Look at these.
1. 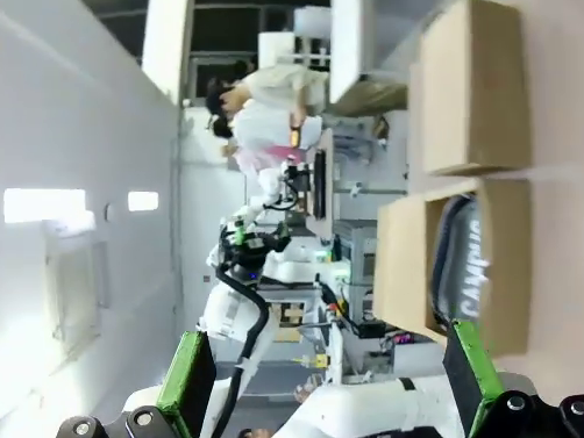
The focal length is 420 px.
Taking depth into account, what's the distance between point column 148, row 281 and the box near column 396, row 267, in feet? Approx. 13 feet
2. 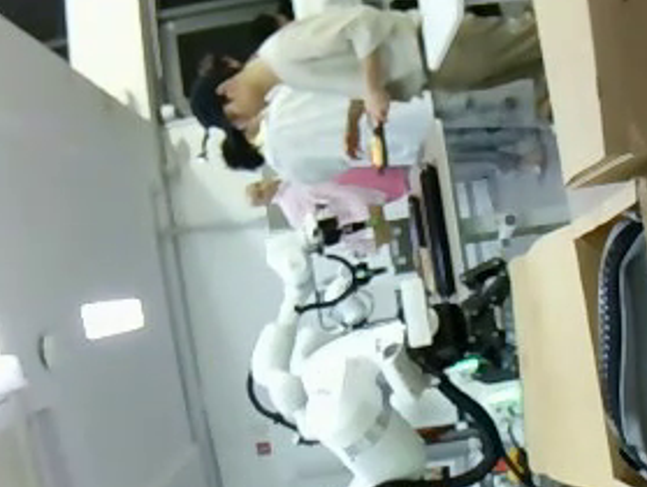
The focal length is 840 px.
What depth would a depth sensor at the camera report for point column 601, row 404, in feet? Approx. 2 feet
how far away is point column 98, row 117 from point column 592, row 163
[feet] Approx. 15 feet
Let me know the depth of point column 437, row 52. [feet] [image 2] Approx. 6 feet
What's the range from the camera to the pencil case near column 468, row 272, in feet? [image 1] Approx. 2 feet
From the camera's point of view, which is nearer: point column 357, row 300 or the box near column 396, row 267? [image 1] The box near column 396, row 267
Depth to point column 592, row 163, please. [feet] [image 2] Approx. 2 feet
